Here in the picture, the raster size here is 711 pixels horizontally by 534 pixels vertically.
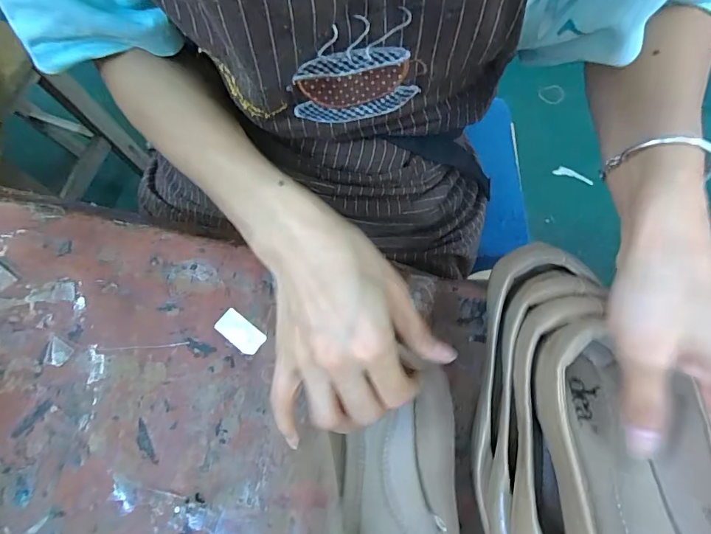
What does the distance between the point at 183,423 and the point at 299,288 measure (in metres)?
0.164

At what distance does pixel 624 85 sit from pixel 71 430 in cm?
45.8

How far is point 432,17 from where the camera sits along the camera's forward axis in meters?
0.215

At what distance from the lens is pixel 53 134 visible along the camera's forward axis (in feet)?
3.362

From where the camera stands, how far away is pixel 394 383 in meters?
0.233

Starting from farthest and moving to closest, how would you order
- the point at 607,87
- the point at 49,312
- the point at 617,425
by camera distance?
1. the point at 49,312
2. the point at 607,87
3. the point at 617,425

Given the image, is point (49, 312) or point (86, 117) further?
point (86, 117)

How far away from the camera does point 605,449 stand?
0.743ft

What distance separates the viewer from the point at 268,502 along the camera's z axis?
0.294 meters

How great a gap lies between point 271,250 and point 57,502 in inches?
9.83

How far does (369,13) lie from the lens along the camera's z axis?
21.4 cm

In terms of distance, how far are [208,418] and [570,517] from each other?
0.244 meters

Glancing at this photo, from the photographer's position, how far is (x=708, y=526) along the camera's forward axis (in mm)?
199

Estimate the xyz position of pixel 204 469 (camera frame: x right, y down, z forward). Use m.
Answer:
(-0.111, 0.149, 0.302)

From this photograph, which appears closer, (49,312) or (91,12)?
(91,12)

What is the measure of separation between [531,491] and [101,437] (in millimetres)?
297

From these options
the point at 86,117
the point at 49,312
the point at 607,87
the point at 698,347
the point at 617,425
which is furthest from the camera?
the point at 86,117

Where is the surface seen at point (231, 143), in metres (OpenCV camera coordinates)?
(-0.080, -0.079, 0.265)

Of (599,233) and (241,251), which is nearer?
(241,251)

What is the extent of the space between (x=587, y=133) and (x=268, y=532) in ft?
4.056

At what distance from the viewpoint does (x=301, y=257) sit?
23.4 cm

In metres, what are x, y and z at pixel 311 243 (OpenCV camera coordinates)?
(-0.025, -0.013, 0.233)

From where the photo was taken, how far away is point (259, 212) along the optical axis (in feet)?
0.820
